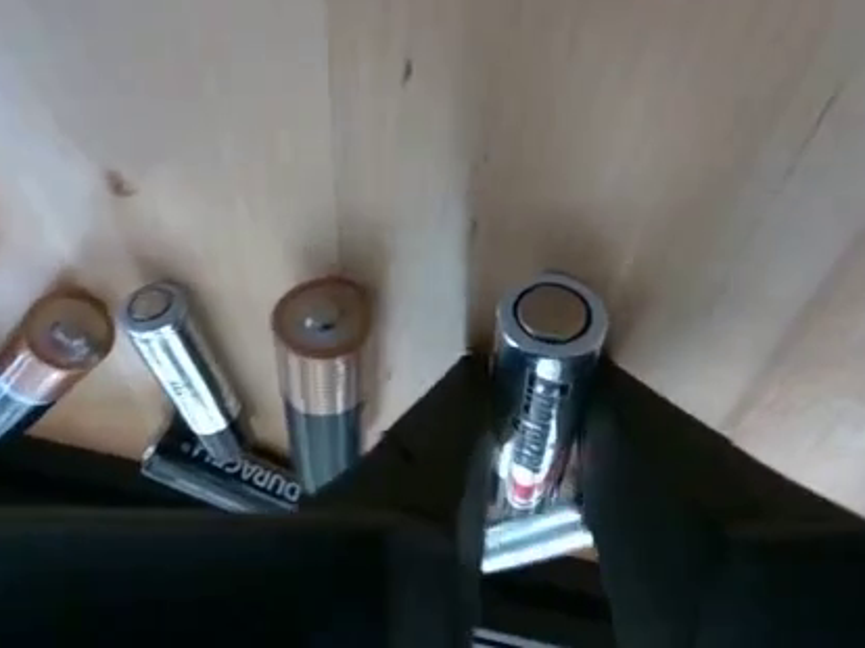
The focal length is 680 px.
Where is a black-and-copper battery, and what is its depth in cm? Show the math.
Location: (59, 343)
Edges: (8, 341), (61, 395)
Apparent size = sqrt((61 - 8)**2 + (395 - 341)**2) = 76 px
Physical size ~ 1.2 cm
Depth = focal length * physical size / apparent size = 680 * 1.2 / 76 = 10.7 cm
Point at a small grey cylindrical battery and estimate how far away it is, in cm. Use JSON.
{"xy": [161, 331], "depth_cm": 9.7}
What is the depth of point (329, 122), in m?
0.07
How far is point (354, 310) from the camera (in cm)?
9.0
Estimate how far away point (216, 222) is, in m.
0.09
